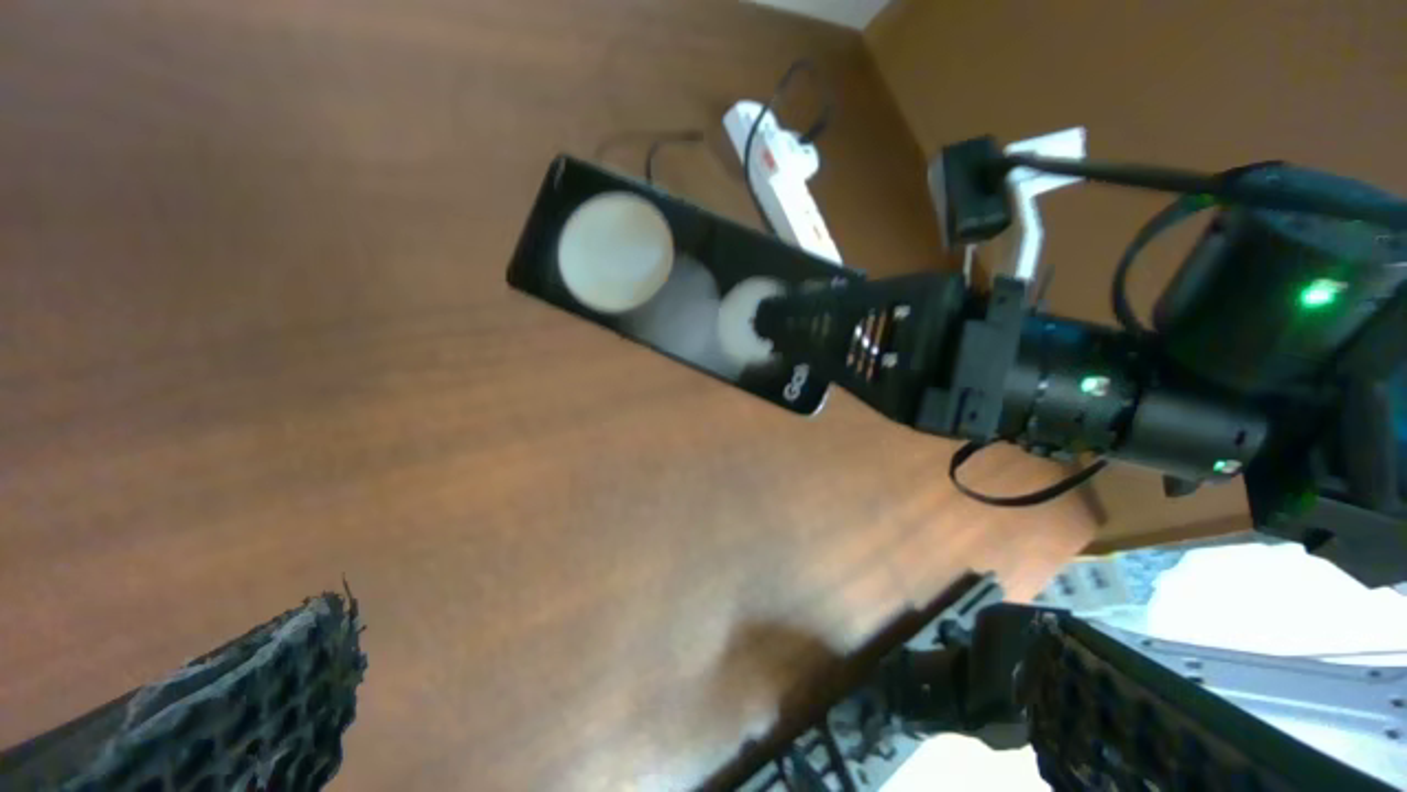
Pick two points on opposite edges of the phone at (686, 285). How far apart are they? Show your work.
True size: about 7.0 cm
Endpoints: (659, 351), (715, 217)
Apparent size = sqrt((715 - 659)^2 + (351 - 217)^2) = 145 px
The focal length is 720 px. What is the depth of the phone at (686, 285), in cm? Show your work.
Distance = focal length * true size / apparent size = 720 * 7.0 / 145 = 34.8 cm
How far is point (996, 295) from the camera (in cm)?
27.5
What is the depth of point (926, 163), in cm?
104.9
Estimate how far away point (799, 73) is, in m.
0.938
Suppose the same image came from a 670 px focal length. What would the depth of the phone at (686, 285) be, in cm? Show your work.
Distance = focal length * true size / apparent size = 670 * 7.0 / 145 = 32.3 cm
